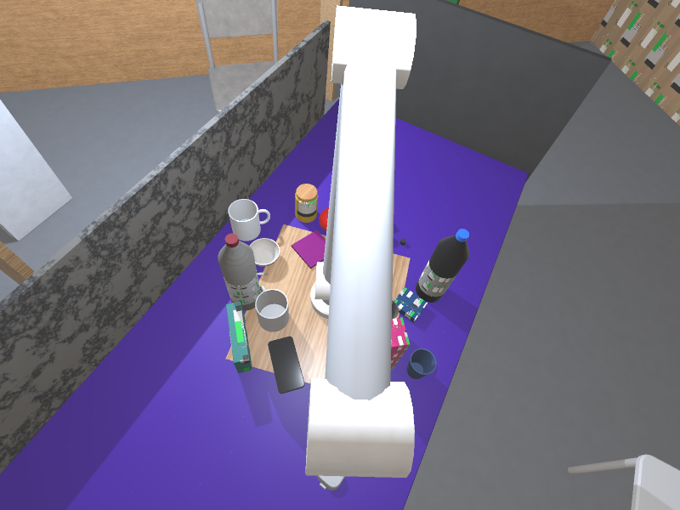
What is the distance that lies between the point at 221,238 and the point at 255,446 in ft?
2.100

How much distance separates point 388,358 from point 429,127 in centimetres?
138.7

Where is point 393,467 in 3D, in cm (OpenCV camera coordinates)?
(5.8, 22.9, 42.8)

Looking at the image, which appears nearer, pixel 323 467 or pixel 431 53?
pixel 323 467

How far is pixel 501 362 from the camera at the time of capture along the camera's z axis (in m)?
2.016

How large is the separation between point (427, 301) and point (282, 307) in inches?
17.64

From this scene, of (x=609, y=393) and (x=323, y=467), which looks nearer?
(x=323, y=467)

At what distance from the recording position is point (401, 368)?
44.11 inches

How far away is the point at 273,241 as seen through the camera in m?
1.261

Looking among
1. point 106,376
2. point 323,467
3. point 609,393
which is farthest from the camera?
point 609,393

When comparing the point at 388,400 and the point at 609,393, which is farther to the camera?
the point at 609,393

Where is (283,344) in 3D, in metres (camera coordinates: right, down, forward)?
(-0.159, 0.252, 1.117)

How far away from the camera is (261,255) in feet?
4.168

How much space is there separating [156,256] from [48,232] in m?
1.421

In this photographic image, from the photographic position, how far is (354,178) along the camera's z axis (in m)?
0.513

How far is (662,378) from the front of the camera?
2047mm

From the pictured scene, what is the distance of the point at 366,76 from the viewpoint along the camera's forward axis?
1.796ft

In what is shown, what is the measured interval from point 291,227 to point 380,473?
98.9 cm

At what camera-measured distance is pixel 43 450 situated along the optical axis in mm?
938

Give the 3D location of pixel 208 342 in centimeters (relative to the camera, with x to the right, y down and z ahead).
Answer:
(-36.7, 24.4, 111.1)

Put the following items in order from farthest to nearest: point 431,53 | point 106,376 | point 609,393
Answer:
point 609,393
point 431,53
point 106,376

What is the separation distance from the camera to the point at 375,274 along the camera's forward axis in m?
0.479

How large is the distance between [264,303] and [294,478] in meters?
0.459
